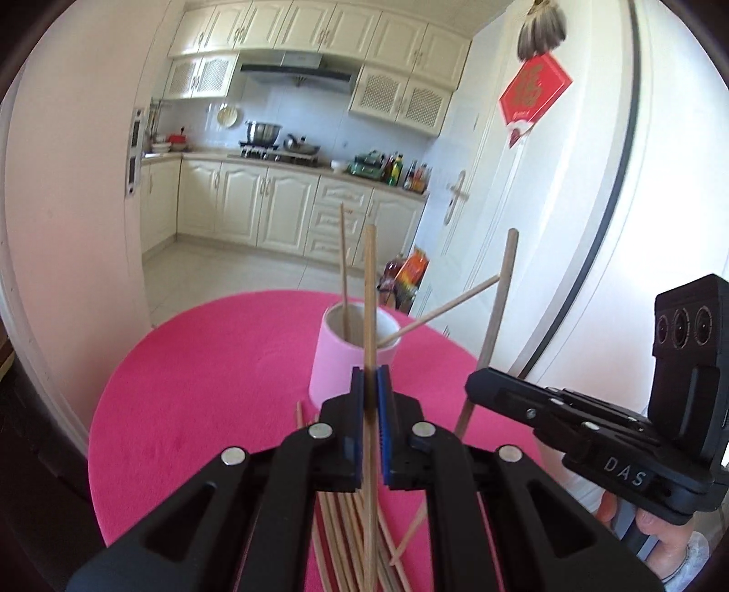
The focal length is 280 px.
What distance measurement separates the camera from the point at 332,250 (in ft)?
7.215

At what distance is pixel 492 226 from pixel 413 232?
55.31 inches

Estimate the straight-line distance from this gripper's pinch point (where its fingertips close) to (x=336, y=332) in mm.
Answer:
159

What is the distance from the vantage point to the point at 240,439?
9.17 inches

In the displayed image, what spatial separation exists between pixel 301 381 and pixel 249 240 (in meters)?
2.106

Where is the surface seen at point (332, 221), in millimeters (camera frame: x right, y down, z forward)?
(-263, -637, 2074)

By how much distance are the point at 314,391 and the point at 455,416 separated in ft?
0.605

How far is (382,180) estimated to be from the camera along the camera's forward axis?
209.7 cm

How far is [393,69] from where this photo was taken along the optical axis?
1592 millimetres

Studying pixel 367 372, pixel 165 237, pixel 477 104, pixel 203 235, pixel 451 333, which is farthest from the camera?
pixel 203 235

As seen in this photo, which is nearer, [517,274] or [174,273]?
[517,274]

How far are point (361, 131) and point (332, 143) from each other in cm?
26.8

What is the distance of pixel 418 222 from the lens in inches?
82.18

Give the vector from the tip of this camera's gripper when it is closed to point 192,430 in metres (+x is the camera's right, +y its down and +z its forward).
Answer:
(-0.173, 0.090, 0.089)

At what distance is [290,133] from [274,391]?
247.7 cm

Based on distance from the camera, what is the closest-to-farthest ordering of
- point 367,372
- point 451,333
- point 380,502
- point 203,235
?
point 367,372
point 380,502
point 451,333
point 203,235

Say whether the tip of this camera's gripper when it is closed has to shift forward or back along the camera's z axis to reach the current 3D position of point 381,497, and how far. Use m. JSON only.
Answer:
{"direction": "forward", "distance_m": 0.089}

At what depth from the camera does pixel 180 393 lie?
249 millimetres

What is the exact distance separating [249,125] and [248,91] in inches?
18.48

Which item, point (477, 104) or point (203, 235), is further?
point (203, 235)

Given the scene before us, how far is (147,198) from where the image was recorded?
1440 millimetres

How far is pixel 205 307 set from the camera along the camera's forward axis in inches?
15.19

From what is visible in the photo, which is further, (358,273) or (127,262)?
(358,273)

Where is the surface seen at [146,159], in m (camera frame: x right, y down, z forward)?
(-1.492, -0.984, 1.260)

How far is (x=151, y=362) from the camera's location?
26.4 centimetres

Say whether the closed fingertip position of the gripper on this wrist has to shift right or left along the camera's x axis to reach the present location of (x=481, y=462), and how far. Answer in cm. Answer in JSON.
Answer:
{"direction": "right", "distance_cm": 3.5}

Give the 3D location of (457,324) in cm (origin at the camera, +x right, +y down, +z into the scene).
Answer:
(29.4, 6.4, 87.6)
